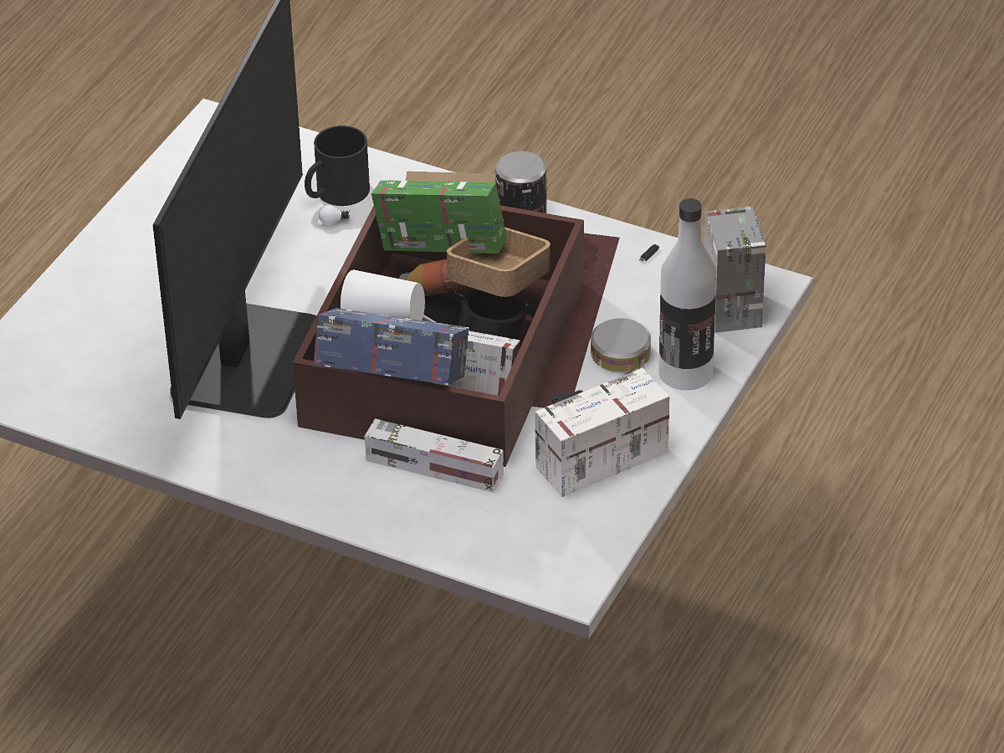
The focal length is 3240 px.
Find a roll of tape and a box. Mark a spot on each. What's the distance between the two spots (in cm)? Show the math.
Roll of tape: pixel (494, 315), depth ≈ 462.0 cm
Box: pixel (391, 345), depth ≈ 435.7 cm
Offset in the image plane ≈ 14.6 cm
Depth offset = 462.0 − 435.7 = 26.3 cm
Total distance = √(offset in the image plane² + depth offset²) = √(14.6² + 26.3²) = 30.1 cm
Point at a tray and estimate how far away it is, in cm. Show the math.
Position in the image: (501, 267)
Opposite edges: (451, 246), (543, 274)
Size in the image = √((543 − 451)² + (274 − 246)²) = 96 px
Real size ≈ 13.6 cm
Distance from the camera = focal length × real size / size in the image = 3240 × 13.6 / 96 = 459.0 cm
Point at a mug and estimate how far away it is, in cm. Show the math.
Position in the image: (340, 166)
Opposite edges: (337, 125), (337, 205)
Size in the image = 205 − 125 = 80 px
Real size ≈ 12.0 cm
Distance from the camera = focal length × real size / size in the image = 3240 × 12.0 / 80 = 486.0 cm
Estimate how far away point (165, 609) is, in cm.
509.9
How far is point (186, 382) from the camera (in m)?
4.30
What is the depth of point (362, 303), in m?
4.44
